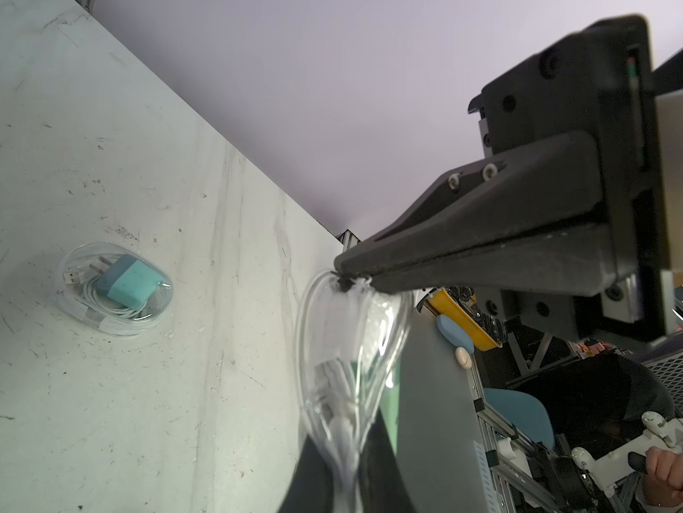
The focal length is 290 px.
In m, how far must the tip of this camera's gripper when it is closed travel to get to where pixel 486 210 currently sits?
0.08

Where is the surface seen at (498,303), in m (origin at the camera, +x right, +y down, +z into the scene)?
(0.075, 0.021, 0.136)

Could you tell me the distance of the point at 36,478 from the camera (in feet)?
0.75

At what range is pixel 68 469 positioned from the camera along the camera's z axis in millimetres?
243

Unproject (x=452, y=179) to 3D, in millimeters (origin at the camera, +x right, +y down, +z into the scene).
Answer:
(48, -31, 123)

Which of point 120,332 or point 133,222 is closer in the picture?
point 120,332

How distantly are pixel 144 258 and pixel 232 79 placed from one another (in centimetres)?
45.5

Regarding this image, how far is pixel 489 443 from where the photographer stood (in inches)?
28.26

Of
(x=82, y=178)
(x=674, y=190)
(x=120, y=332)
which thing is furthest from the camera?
(x=82, y=178)

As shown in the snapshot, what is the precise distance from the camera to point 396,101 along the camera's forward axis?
24.51 inches

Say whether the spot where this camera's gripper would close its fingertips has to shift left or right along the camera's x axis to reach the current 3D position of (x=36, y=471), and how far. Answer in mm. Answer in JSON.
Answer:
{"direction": "left", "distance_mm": 238}

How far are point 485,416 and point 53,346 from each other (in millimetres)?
872

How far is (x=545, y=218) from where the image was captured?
0.09 meters

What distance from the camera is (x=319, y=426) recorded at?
7.9 centimetres

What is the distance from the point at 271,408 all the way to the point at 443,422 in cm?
42.5

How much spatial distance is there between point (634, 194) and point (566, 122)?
3.0 centimetres

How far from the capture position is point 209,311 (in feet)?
1.32

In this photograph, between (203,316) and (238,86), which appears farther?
(238,86)

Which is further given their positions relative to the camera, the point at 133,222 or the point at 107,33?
the point at 107,33

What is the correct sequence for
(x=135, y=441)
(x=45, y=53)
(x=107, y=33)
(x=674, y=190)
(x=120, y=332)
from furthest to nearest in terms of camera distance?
(x=107, y=33)
(x=45, y=53)
(x=120, y=332)
(x=135, y=441)
(x=674, y=190)

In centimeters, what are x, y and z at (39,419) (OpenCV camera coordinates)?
(-24.8, 12.5, 24.7)

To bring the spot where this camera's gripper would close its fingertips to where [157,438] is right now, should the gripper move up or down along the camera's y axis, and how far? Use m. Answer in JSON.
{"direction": "down", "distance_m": 0.118}

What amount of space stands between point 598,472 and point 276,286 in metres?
0.96

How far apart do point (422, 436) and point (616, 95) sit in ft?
1.99

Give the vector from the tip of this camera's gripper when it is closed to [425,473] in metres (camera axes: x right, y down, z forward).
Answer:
(0.145, 0.308, 0.412)

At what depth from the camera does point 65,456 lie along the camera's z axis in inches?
9.67

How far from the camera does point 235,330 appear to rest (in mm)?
413
